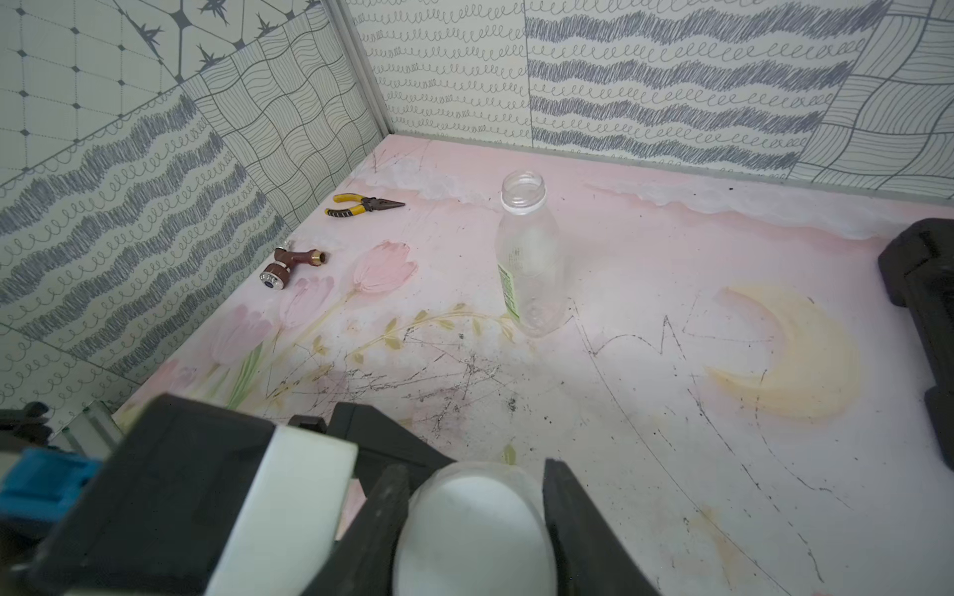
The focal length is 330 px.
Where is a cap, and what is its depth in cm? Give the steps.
Location: (474, 536)
Endpoints: (402, 528), (546, 528)
Apparent size = 546 − 402 = 144 px
Actual size ≈ 3.5 cm
Depth = focal length × actual size ÷ apparent size = 330 × 3.5 ÷ 144 = 8.0 cm
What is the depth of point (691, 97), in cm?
49.4
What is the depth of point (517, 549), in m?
0.080
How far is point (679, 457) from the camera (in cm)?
32.2
